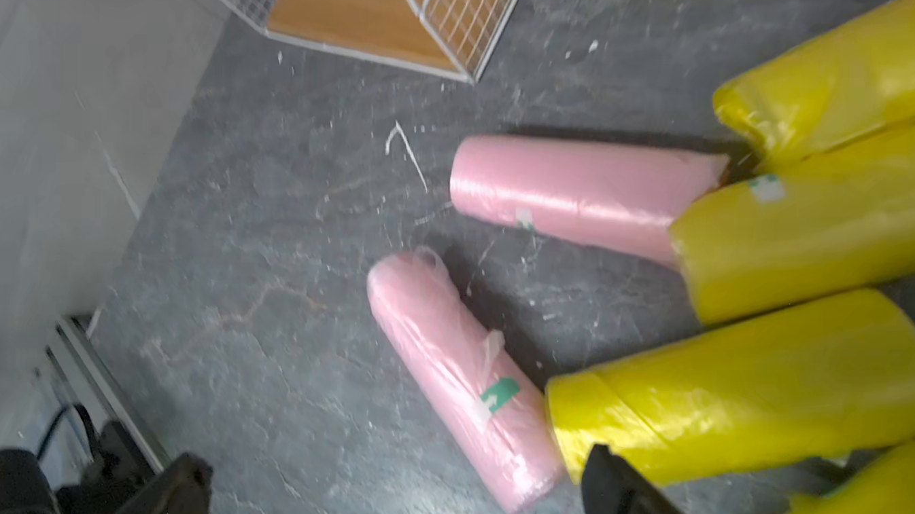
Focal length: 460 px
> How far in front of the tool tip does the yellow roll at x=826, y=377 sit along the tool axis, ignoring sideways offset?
Approximately 62 mm.
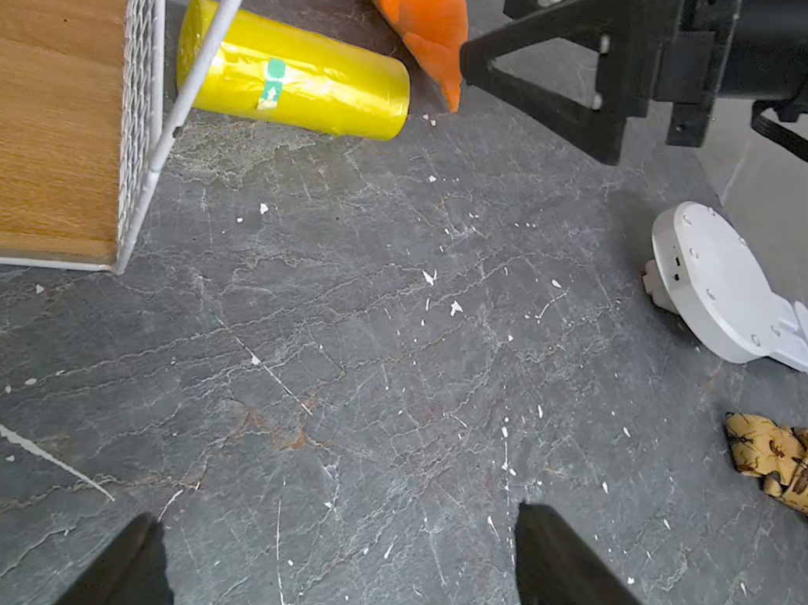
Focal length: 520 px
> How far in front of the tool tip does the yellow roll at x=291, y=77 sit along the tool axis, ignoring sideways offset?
Approximately 233 mm.
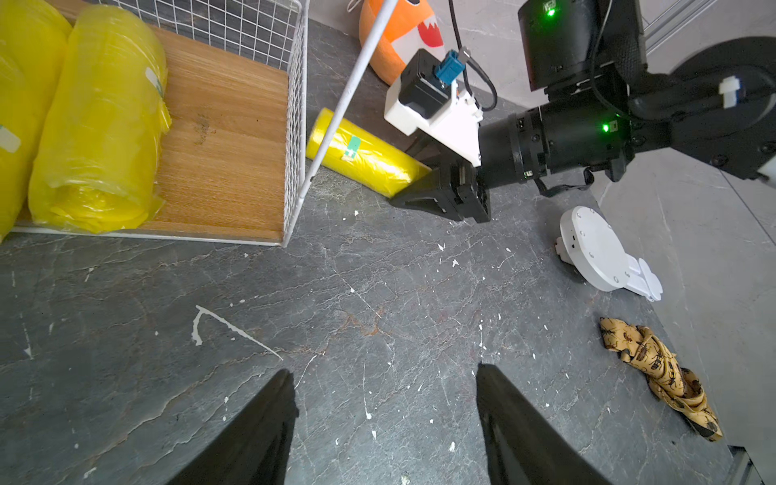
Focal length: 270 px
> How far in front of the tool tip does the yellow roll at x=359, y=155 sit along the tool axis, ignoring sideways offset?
Approximately 217 mm.
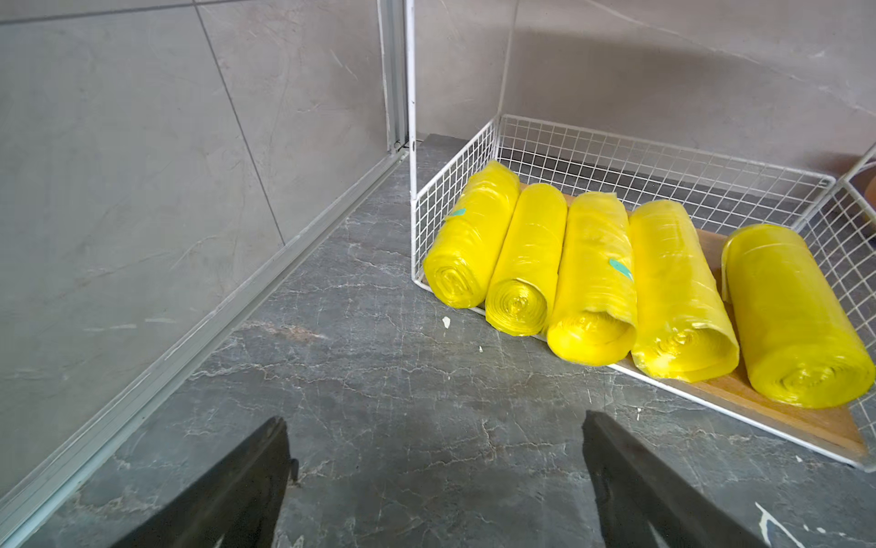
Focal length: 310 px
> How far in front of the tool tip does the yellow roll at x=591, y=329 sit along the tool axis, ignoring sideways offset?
Approximately 97 mm.
